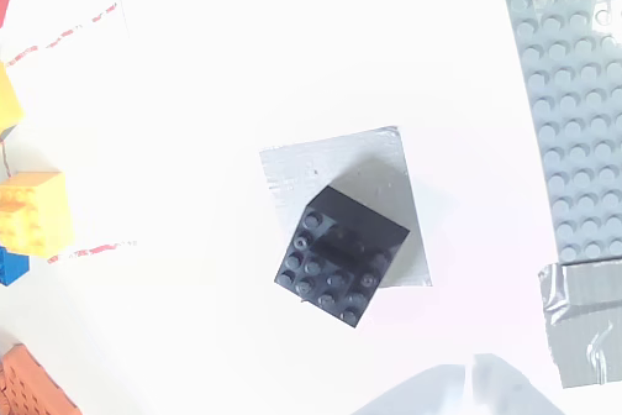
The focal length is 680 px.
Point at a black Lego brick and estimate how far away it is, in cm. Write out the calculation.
Pixel: (344, 246)
Endpoints: (311, 302), (364, 206)
Size in pixels = sqrt((364 - 311)^2 + (302 - 206)^2) = 110 px
True size: about 3.6 cm
Distance = focal length * true size / size in pixels = 680 * 3.6 / 110 = 22.3 cm
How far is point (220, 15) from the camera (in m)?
0.21
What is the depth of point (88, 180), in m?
0.26
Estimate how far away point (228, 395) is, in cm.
28.0
